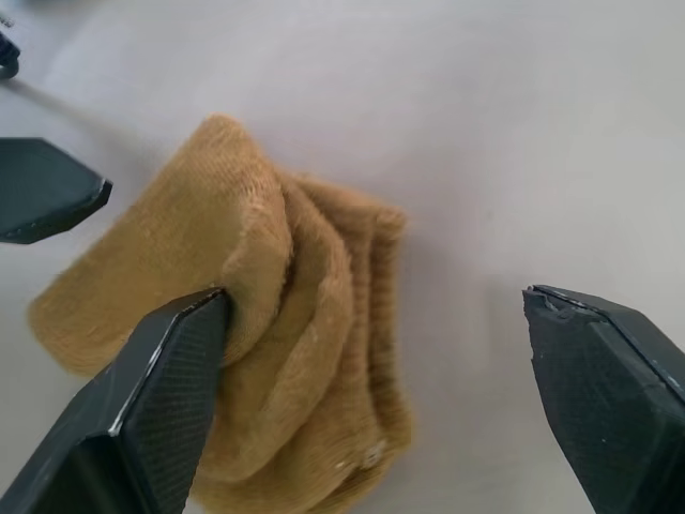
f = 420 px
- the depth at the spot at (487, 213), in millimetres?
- around 131 millimetres
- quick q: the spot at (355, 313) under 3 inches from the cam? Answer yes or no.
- no
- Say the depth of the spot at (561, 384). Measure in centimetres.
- around 8.0 centimetres
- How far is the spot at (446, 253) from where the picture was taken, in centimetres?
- around 12.6 centimetres
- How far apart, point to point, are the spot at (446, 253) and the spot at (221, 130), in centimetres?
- around 7.3 centimetres
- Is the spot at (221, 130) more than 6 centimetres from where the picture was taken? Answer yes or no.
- yes
